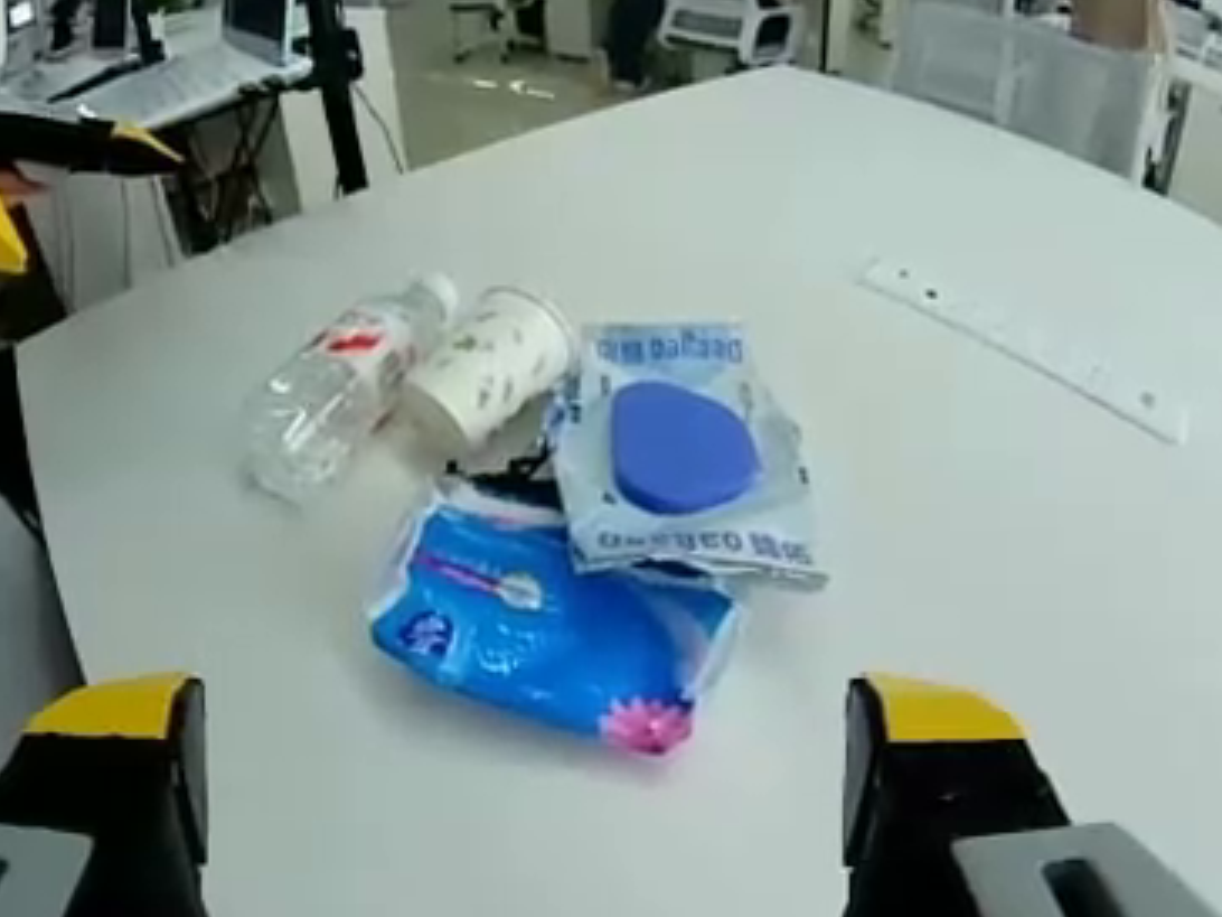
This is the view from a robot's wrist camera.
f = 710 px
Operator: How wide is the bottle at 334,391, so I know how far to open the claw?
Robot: 5.6 cm
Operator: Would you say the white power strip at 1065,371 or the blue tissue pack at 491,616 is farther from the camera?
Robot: the white power strip
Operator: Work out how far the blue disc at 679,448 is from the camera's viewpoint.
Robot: 33.3 cm
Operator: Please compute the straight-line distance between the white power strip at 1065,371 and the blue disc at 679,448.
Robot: 32.4 cm
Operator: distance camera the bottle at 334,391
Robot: 37.2 cm
